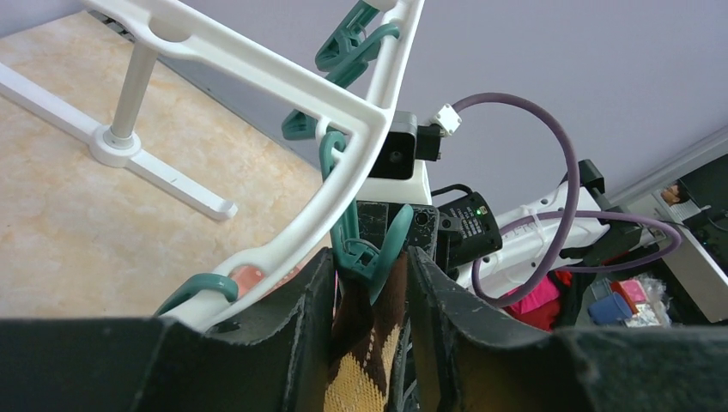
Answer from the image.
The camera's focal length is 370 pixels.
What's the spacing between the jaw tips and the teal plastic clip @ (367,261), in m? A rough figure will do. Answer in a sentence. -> Distance is 0.01 meters.
